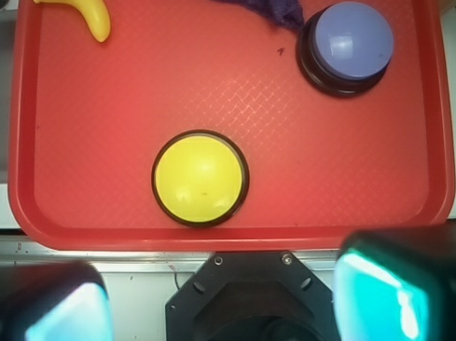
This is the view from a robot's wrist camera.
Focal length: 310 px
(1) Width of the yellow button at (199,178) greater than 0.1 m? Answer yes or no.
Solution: No
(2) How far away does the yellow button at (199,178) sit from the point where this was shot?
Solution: 250 mm
